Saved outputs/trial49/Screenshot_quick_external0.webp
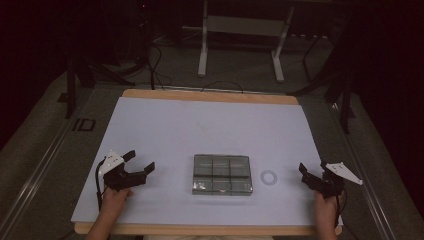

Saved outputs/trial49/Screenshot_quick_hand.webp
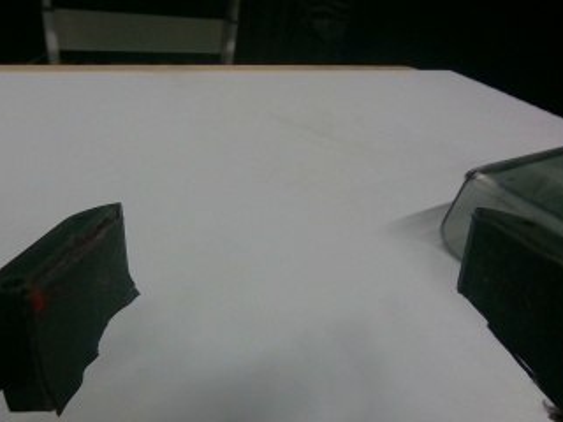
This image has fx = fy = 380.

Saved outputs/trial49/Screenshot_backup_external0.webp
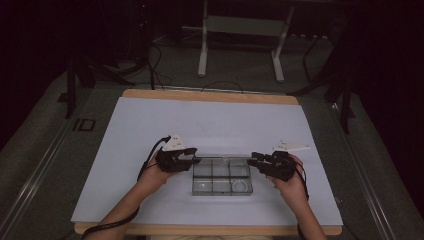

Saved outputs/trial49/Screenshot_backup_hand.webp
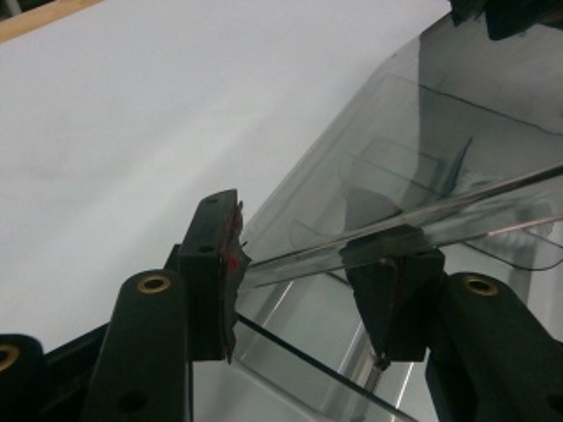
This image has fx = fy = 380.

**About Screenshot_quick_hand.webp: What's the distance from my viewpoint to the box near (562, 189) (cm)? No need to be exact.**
Around 33 centimetres

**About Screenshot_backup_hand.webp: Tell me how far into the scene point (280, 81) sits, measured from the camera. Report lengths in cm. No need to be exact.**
Around 30 centimetres

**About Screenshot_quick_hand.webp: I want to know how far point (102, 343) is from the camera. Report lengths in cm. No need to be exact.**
Around 14 centimetres

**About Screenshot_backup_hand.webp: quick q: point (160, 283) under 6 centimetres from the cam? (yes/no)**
No

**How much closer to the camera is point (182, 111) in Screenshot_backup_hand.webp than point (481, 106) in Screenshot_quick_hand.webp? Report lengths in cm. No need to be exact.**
27 centimetres

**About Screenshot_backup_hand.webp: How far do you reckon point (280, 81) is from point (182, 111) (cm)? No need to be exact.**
Around 8 centimetres

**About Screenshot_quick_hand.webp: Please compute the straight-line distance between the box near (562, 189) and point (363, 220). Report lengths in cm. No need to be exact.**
Around 20 centimetres

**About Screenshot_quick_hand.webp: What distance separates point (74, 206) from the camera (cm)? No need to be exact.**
Around 20 centimetres

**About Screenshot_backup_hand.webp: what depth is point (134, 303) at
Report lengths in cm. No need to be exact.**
Around 7 centimetres

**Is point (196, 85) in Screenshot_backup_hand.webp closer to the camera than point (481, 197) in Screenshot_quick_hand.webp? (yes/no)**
No

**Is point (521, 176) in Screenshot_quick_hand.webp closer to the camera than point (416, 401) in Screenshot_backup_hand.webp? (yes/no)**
No

